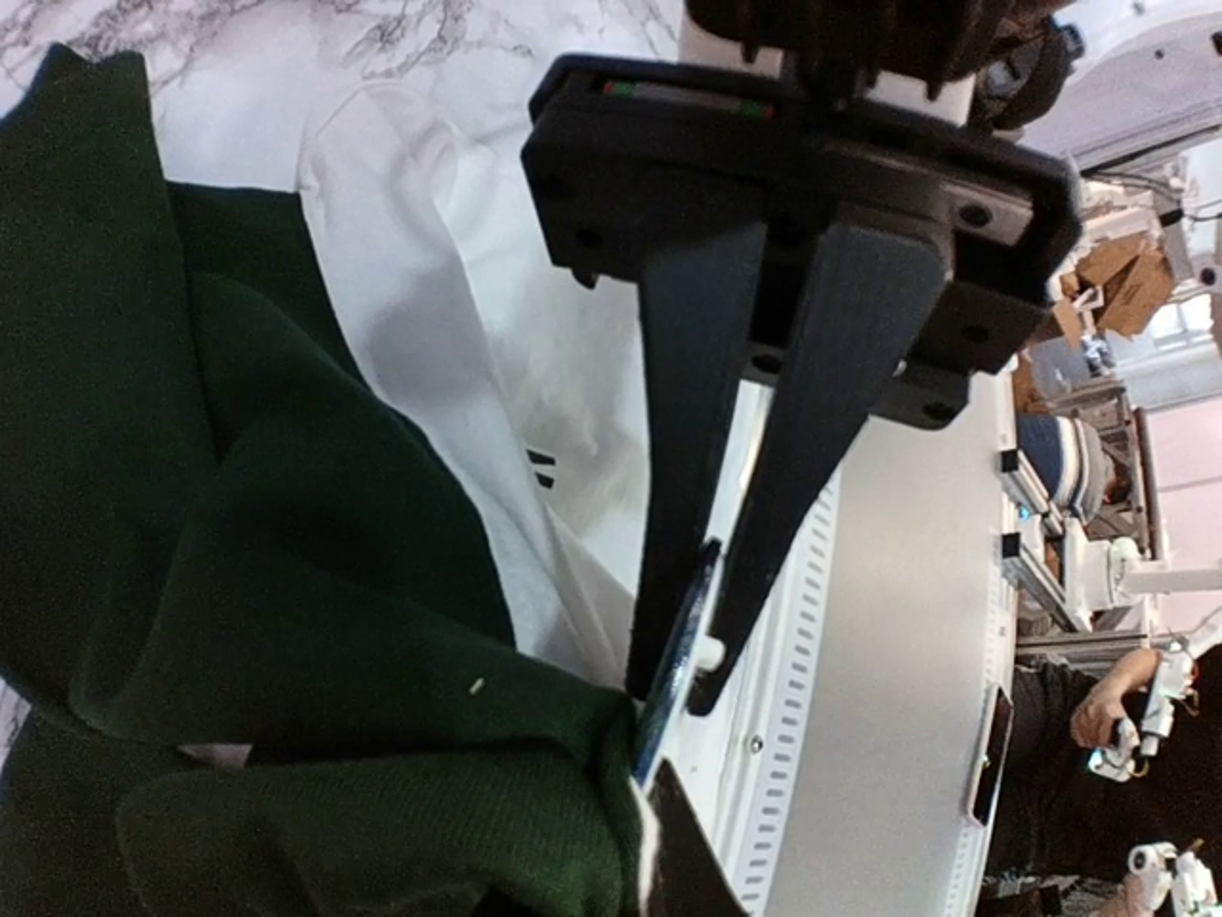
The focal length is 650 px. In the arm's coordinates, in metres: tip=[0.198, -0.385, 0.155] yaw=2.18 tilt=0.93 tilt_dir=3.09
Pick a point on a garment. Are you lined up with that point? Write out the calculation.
Garment: at (281, 488)
Going straight down, the gripper lands at: (343, 685)
Gap right in the picture ≈ -0.037 m
Gap up in the picture ≈ 0.053 m
Picture right, in the arm's axes = (cos(yaw), sin(yaw)) = (cos(2.18), sin(2.18)) = (-0.572, 0.820)
Picture up, in the arm's axes = (-sin(yaw), cos(yaw)) = (-0.820, -0.572)
Move = gap right * picture right + gap up * picture up = -0.037 * (-0.572, 0.820) + 0.053 * (-0.820, -0.572) = (-0.022, -0.061) m
New position = tip + move = (0.198, -0.385) + (-0.022, -0.061) = (0.176, -0.446) m
Length of the move = sqrt((-0.022)^2 + (-0.061)^2) = 0.065 m
Lined up (within 0.02 m)? 0.065 >= 0.02, so no
